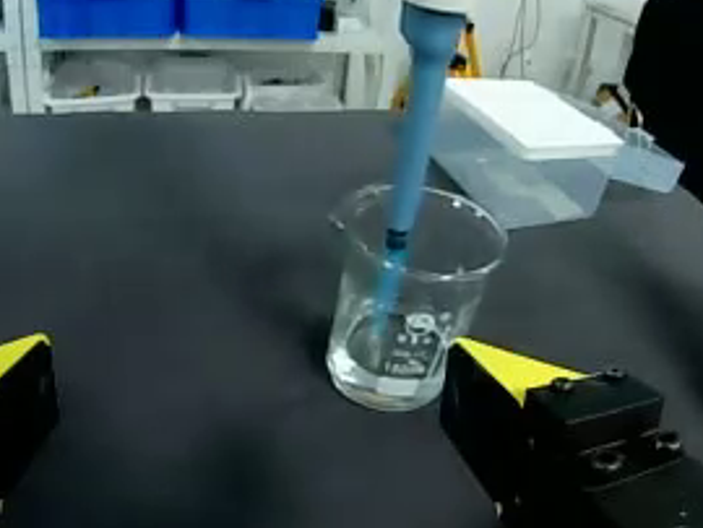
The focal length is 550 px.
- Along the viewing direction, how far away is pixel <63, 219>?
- 12.2 inches
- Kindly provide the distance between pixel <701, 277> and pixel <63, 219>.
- 17.7 inches
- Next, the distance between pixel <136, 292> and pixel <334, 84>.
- 77.7 inches
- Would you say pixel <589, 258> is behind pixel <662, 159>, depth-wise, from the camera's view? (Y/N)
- N
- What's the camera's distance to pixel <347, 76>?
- 81.6 inches
